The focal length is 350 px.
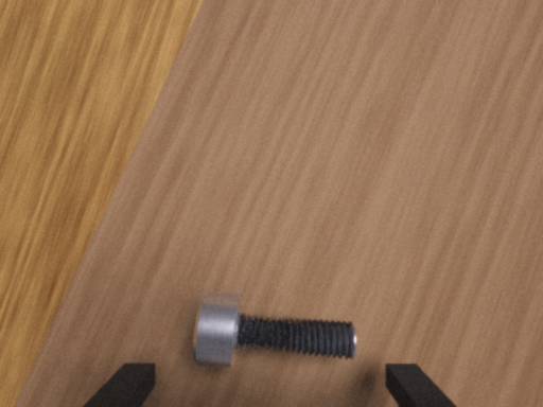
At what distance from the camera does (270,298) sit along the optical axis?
168 millimetres

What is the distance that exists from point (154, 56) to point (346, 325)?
0.160m

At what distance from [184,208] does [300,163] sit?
0.201ft

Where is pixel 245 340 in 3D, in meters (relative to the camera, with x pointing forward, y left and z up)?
(0.148, 0.011, -0.058)

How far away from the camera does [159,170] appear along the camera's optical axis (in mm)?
174

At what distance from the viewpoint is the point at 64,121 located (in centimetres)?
17.8

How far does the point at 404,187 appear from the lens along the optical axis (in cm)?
17.2

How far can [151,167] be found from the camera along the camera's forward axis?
0.174 meters

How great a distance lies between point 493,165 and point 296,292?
0.114m

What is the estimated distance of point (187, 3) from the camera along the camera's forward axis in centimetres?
18.2

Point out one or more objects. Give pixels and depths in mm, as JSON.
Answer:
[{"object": "bolt", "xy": [262, 332], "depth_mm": 148}]

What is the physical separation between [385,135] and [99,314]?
0.164 metres

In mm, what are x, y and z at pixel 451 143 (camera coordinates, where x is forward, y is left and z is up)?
(174, -89, 30)

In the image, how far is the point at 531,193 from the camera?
17.1 centimetres

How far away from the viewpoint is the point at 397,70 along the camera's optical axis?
17.7 cm
